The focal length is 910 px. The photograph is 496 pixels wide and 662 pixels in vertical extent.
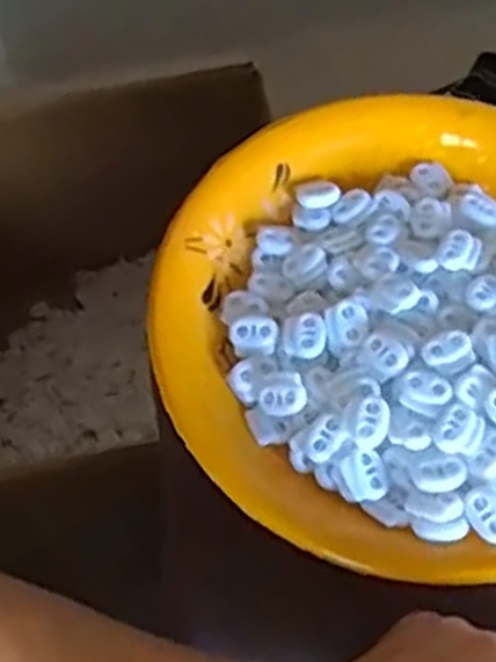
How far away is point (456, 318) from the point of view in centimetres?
41.3

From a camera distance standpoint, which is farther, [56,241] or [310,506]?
[56,241]

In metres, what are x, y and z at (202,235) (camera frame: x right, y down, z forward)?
(-0.022, -0.046, 0.439)

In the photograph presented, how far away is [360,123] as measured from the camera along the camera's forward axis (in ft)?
1.55

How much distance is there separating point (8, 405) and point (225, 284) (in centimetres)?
62.1

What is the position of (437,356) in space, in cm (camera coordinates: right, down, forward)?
(8.2, 1.1, 39.3)

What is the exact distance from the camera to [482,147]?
1.528 feet

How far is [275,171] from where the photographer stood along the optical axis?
18.18 inches

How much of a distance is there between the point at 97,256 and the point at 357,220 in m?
0.62

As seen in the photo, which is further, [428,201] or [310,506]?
[428,201]

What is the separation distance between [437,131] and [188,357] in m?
0.18

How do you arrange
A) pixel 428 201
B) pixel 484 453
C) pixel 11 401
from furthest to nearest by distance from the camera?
pixel 11 401 → pixel 428 201 → pixel 484 453

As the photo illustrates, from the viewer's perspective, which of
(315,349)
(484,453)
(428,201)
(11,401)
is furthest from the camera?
(11,401)

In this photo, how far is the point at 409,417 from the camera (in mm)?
384

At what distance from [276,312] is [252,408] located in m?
0.05

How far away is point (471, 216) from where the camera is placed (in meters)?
0.44

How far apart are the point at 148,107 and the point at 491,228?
516 millimetres

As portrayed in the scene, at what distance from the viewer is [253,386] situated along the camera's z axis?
1.331 feet

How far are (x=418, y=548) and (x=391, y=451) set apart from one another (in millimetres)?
41

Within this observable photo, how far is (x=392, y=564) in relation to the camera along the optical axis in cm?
35.9

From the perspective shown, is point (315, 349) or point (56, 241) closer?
point (315, 349)

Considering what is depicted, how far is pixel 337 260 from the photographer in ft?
1.43

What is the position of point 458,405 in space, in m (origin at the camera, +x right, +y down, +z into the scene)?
(0.088, 0.031, 0.382)
